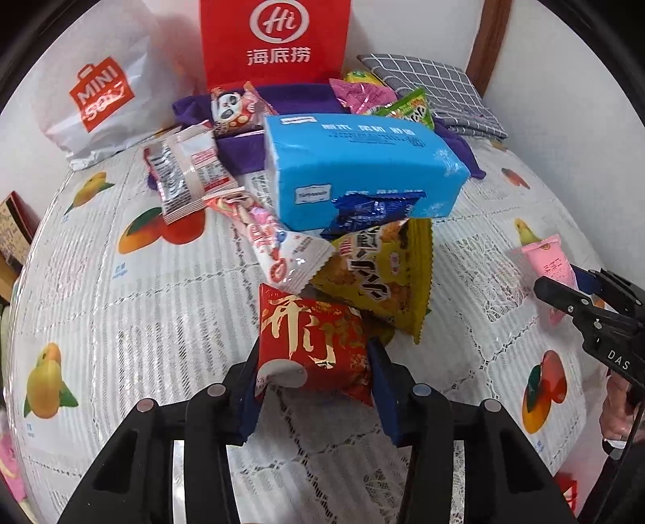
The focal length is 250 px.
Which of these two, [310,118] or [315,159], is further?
[310,118]

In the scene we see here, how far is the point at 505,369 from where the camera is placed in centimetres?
12.9

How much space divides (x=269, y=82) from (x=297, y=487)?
465 millimetres

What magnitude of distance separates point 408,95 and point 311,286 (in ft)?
0.878

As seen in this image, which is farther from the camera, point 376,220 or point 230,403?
point 376,220

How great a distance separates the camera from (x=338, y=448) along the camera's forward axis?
0.103 m

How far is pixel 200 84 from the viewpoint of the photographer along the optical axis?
28.4 cm

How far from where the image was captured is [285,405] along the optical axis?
11.1 centimetres

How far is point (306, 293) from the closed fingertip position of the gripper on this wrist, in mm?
29

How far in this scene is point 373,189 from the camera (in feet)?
0.521

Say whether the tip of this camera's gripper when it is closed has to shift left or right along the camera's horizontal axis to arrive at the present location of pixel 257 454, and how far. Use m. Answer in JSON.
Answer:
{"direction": "left", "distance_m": 0.029}

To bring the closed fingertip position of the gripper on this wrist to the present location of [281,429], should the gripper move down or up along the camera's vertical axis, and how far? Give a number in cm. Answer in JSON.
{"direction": "down", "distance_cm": 3.8}

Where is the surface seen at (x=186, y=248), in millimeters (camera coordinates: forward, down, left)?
(162, -23, 96)

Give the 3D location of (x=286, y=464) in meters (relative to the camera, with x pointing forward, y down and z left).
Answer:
(0.096, 0.091, 0.016)

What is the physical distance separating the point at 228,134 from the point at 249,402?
0.277m

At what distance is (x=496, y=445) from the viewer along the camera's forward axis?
4.4 centimetres

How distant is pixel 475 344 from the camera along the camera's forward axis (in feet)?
0.449

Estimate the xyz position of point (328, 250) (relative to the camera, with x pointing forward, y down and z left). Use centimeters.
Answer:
(12.2, -1.4, -0.5)

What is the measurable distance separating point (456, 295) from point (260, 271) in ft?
0.450

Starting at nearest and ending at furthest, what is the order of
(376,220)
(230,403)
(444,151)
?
(230,403) → (376,220) → (444,151)

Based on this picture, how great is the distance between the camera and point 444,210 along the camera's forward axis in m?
0.194

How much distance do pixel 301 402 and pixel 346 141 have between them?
0.520ft

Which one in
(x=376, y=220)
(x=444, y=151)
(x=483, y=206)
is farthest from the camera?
(x=483, y=206)

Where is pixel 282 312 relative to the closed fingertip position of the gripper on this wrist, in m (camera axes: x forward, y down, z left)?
(-0.022, -0.020, 0.016)

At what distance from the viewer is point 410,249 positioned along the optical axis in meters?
0.101

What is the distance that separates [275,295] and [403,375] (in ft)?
0.230
